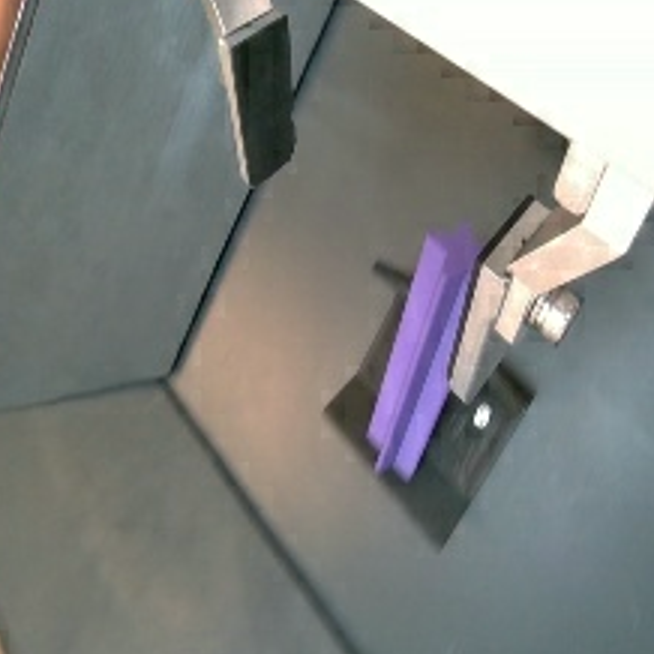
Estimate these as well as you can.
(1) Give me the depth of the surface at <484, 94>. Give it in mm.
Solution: It's roughly 361 millimetres from the lens.
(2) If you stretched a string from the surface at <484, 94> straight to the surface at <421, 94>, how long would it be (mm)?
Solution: Approximately 51 millimetres.
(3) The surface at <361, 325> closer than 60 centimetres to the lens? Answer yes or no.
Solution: yes
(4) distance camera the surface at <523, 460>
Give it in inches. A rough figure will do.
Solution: Roughly 13 inches.
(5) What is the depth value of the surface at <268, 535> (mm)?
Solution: Close to 440 millimetres.
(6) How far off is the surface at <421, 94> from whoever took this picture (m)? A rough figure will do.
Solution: Somewhere near 0.38 metres.
